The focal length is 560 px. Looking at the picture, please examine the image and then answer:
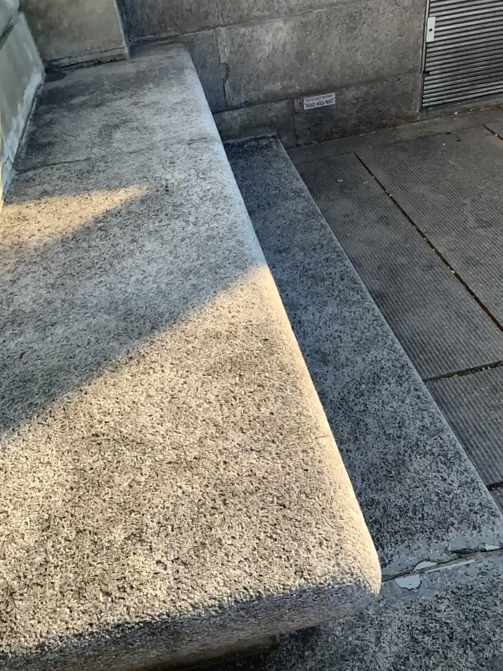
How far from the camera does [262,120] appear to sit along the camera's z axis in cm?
312

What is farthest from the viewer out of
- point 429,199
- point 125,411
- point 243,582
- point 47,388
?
point 429,199

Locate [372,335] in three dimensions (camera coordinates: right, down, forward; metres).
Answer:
(0.40, 0.02, 1.84)

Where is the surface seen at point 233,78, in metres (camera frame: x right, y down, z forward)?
(-0.09, -1.33, 2.96)

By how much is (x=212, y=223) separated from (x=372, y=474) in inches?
29.8

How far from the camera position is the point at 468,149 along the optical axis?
2.97 m

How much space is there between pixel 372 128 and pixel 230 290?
2.48 m

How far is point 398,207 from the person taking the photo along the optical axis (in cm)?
260

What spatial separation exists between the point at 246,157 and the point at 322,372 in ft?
5.47

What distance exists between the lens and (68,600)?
0.71 metres

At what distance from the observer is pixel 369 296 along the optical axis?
2.12 metres

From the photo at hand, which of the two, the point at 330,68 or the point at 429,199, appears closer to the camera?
the point at 429,199

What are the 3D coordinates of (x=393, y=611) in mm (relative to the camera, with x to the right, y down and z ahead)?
(303, 600, 1181)

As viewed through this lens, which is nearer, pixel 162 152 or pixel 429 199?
pixel 162 152

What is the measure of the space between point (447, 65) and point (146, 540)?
10.6ft

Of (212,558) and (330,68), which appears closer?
(212,558)

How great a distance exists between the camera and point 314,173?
2.96 m

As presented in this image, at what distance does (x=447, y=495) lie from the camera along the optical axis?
53.9 inches

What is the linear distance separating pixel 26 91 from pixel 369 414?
1.65 metres

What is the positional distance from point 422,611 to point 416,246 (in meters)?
1.54

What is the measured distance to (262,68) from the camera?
2957 mm

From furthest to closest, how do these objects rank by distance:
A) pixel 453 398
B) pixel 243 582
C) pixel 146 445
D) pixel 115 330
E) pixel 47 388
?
pixel 453 398, pixel 115 330, pixel 47 388, pixel 146 445, pixel 243 582

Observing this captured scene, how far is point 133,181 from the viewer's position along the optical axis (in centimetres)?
160
